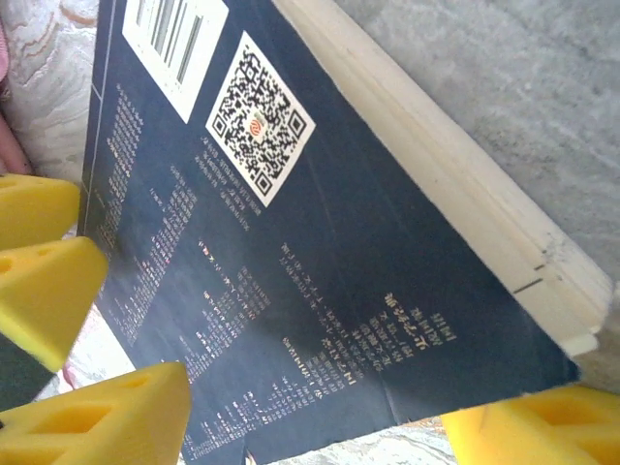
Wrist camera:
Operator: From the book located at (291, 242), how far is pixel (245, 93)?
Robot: about 3.2 cm
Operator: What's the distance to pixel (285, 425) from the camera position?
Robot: about 10.9 cm
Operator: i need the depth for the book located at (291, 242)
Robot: about 8.1 cm
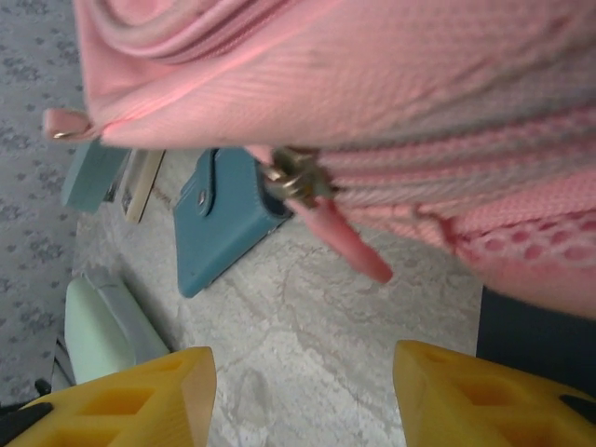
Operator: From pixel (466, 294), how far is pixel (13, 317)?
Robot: about 69.8 cm
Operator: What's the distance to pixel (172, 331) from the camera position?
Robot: about 27.5 cm
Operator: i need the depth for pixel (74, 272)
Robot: about 55.8 cm
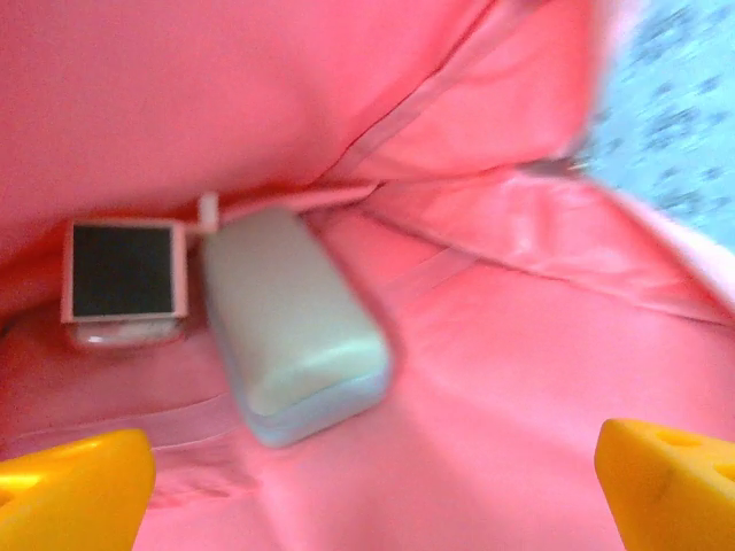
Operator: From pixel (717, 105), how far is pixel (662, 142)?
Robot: about 5.1 cm
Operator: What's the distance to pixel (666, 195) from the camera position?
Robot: about 46.5 cm
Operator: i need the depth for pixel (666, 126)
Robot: about 42.5 cm
